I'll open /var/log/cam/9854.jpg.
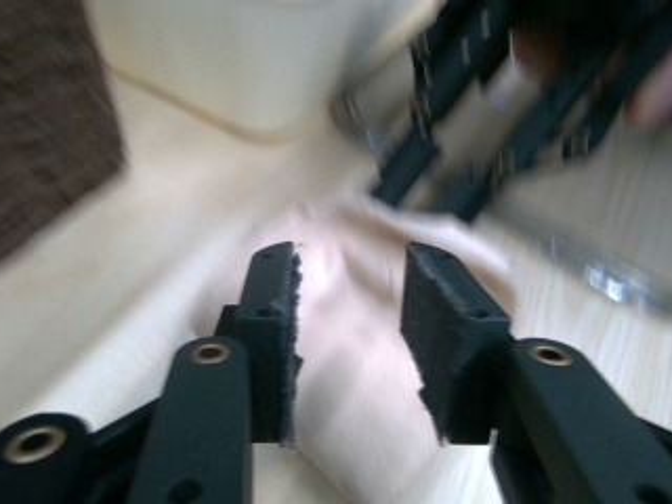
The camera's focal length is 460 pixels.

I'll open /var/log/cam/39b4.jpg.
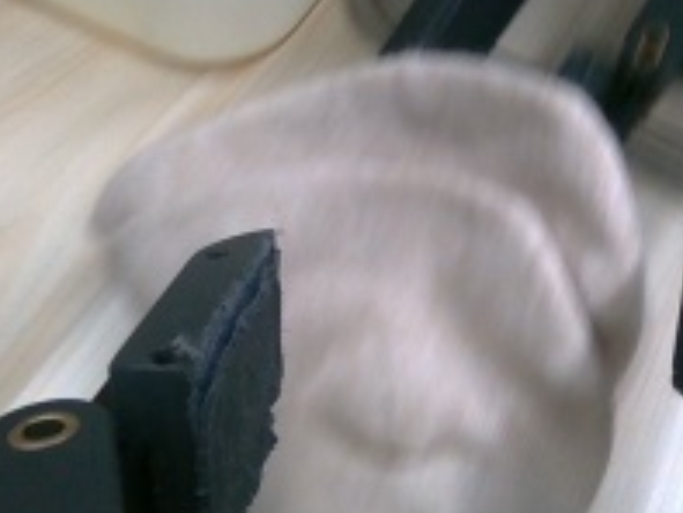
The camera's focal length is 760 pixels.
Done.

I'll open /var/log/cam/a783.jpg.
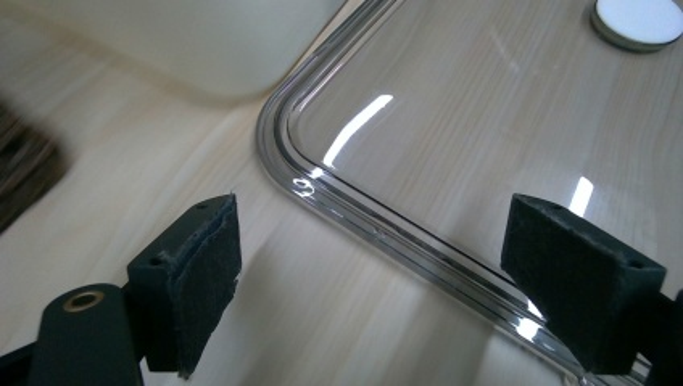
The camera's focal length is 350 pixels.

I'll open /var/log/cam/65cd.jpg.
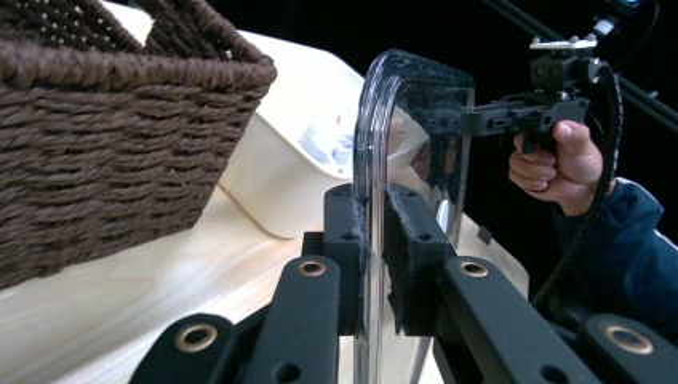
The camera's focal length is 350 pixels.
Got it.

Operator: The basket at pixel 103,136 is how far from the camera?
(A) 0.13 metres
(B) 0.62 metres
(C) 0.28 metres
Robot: A
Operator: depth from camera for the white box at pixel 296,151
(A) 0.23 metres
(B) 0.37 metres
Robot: A
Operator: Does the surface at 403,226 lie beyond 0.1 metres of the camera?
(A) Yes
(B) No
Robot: B
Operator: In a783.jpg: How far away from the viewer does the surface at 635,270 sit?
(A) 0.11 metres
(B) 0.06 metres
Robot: B
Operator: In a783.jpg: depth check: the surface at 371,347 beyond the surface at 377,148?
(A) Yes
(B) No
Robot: B
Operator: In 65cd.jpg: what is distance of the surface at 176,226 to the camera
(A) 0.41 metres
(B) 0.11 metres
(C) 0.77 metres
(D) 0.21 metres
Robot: D
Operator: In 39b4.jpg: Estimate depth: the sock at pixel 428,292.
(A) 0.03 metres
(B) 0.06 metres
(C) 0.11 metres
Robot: C
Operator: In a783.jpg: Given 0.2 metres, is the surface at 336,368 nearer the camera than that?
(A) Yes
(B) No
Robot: A
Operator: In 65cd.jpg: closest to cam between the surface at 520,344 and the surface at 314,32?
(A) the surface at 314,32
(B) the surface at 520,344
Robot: B
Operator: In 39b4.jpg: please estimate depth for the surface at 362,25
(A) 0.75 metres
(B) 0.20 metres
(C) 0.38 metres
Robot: B
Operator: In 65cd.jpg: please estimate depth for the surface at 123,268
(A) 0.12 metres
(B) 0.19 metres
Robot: B
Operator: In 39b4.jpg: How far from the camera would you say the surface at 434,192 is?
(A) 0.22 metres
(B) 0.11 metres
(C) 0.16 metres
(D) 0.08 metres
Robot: B
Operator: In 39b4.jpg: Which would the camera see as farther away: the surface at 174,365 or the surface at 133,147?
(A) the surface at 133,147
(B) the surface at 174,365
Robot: A
